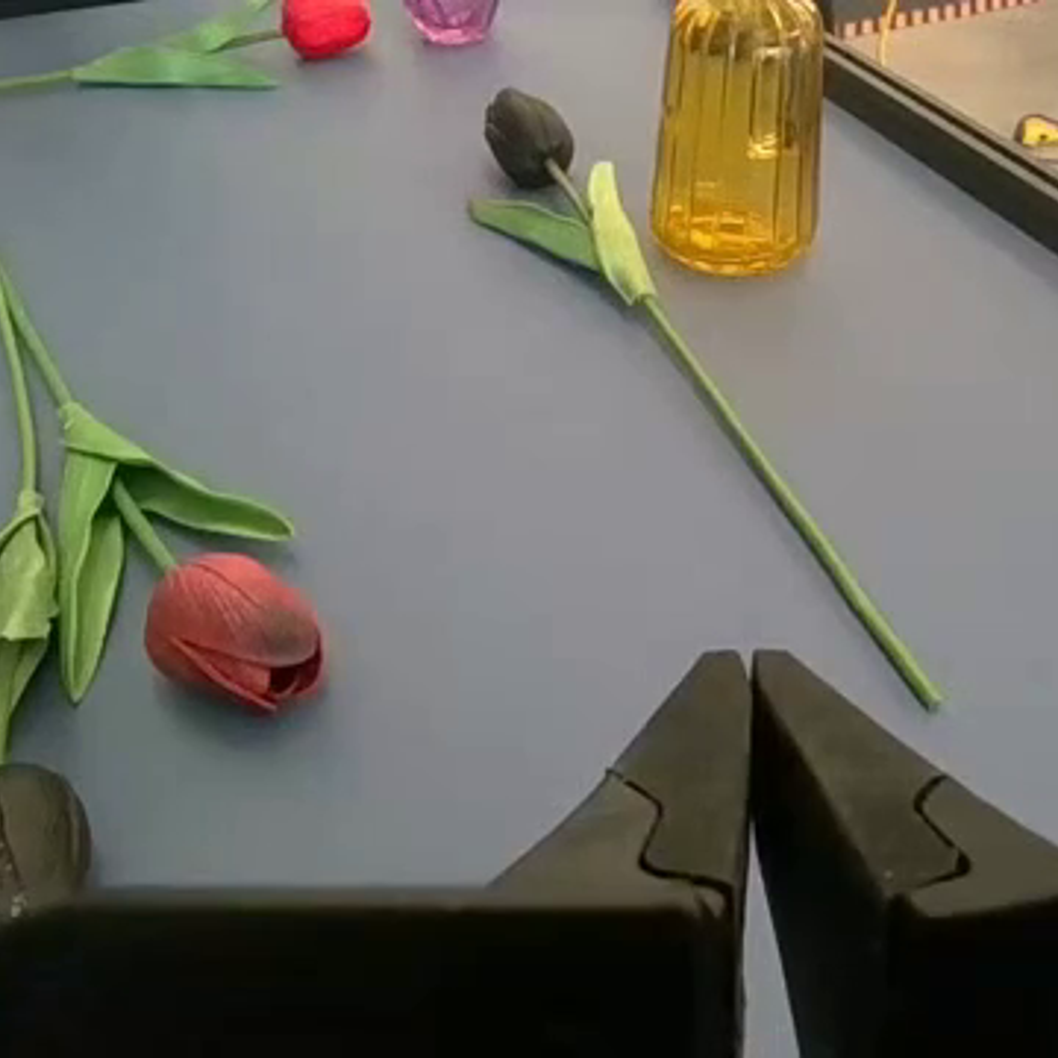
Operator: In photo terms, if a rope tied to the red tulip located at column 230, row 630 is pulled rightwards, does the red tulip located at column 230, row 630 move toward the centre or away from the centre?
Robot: toward the centre
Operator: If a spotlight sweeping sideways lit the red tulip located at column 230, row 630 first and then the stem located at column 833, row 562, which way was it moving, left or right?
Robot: right
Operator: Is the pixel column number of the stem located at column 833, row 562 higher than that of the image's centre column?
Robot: yes
